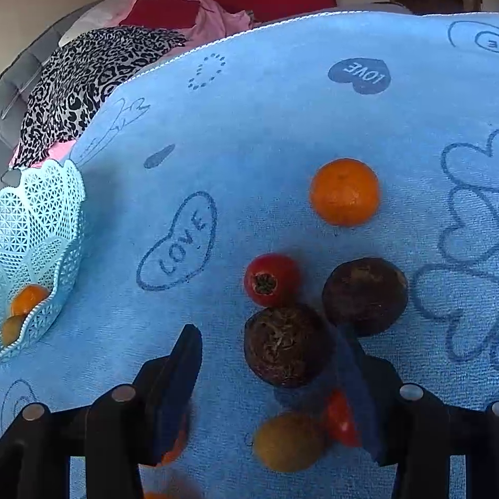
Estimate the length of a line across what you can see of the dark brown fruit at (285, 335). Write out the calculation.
True size ≈ 3.8 cm
Endpoints: (280, 306), (296, 388)
Apparent size = √((296 − 280)² + (388 − 306)²) = 84 px
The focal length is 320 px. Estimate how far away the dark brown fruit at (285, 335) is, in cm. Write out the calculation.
Depth = focal length × true size ÷ apparent size = 320 × 3.8 ÷ 84 = 14.5 cm
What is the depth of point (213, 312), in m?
0.179
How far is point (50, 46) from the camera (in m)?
1.356
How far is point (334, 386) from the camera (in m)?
0.135
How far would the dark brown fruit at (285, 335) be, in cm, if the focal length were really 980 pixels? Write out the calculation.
Depth = focal length × true size ÷ apparent size = 980 × 3.8 ÷ 84 = 44.3 cm
